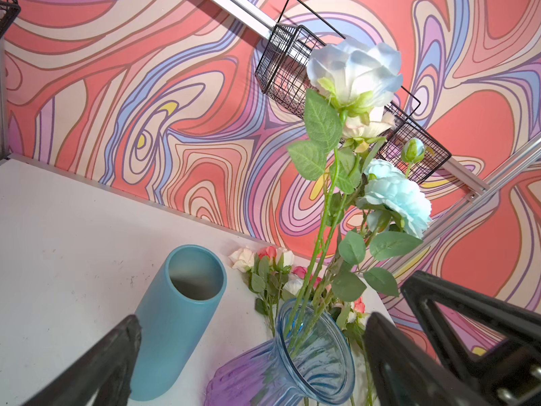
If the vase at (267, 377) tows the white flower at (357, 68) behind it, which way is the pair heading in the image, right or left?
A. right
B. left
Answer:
B
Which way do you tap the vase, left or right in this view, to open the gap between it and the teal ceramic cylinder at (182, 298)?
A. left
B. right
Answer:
B
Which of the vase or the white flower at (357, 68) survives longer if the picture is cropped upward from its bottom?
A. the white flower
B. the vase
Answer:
A
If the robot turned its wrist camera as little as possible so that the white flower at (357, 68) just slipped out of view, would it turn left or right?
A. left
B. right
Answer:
A
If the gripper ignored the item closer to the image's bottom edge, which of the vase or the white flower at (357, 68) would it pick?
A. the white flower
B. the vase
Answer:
A
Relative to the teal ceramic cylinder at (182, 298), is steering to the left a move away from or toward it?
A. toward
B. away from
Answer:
A
